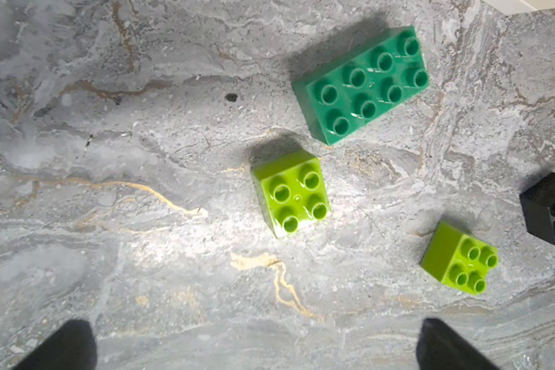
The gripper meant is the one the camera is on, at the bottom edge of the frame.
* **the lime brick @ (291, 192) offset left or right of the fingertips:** Right: 1.6 cm
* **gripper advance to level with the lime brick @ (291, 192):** 7.8 cm
